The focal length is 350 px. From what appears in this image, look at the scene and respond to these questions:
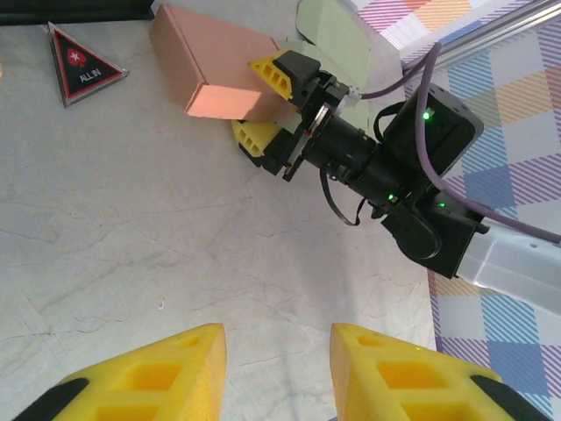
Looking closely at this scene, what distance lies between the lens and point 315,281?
0.468m

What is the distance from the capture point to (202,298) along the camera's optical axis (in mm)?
345

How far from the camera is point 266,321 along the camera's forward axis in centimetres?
39.7

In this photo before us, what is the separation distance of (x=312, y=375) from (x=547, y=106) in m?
0.686

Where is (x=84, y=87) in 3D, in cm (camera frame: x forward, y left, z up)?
(29.1, 16.3, 10.6)

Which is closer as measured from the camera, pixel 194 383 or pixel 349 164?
pixel 194 383

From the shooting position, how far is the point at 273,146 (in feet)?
1.237

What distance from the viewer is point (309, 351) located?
0.438 m

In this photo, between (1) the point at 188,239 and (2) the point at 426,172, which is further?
(1) the point at 188,239

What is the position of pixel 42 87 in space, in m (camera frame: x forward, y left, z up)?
(0.276, 0.189, 0.101)

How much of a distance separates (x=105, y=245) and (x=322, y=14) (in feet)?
1.628

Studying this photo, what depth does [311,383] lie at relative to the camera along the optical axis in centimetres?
43.1

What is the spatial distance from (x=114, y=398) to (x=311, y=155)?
31.3 centimetres

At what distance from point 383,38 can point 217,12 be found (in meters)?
0.486

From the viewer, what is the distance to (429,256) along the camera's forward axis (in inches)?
12.14

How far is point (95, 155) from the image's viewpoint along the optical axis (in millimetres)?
295

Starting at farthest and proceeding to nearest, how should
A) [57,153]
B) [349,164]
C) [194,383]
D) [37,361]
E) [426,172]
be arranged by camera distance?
[349,164] > [426,172] > [57,153] > [37,361] > [194,383]

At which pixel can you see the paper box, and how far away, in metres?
[215, 57], 0.330 metres
